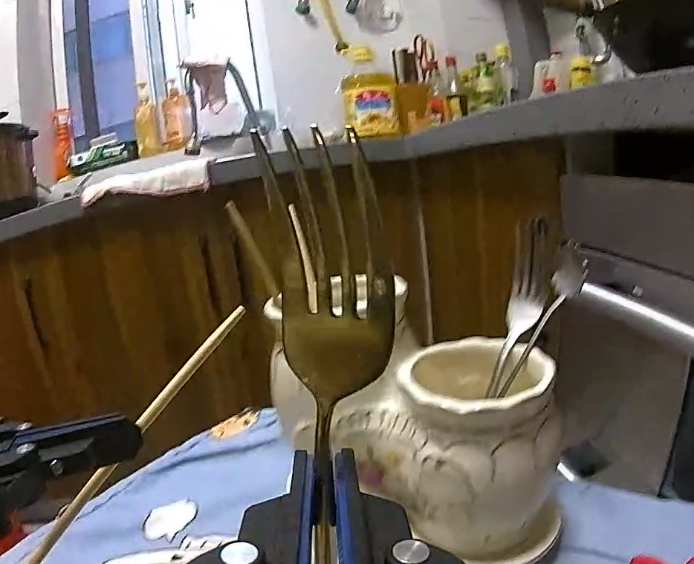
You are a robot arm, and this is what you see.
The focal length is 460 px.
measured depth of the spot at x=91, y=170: 128.1 cm.
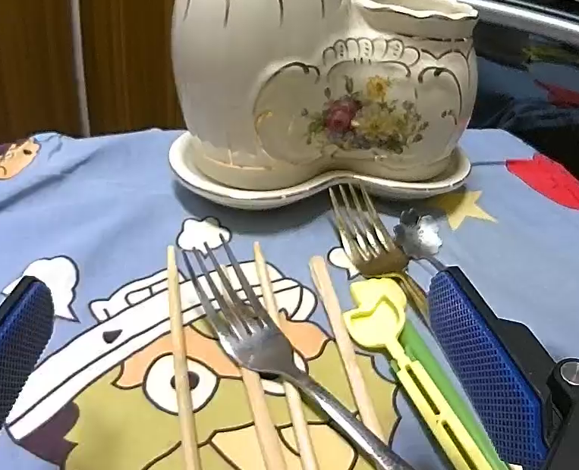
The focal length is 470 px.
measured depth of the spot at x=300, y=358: 18.5 cm.
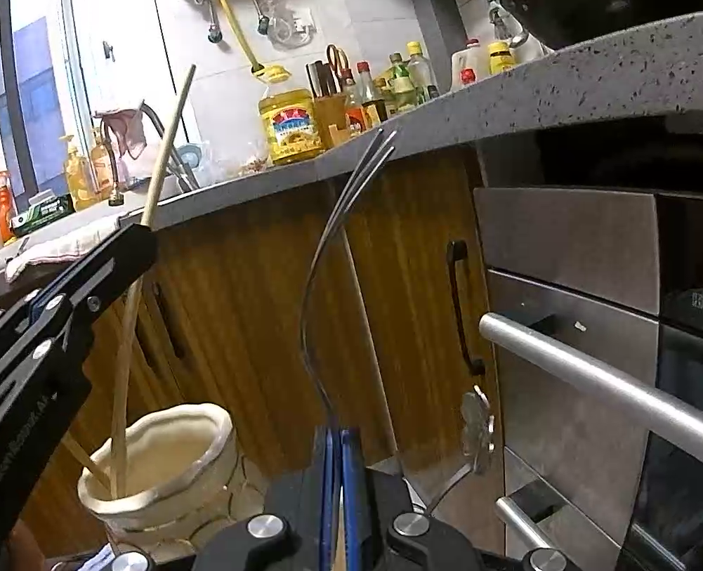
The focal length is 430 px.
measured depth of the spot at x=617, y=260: 23.6 cm.
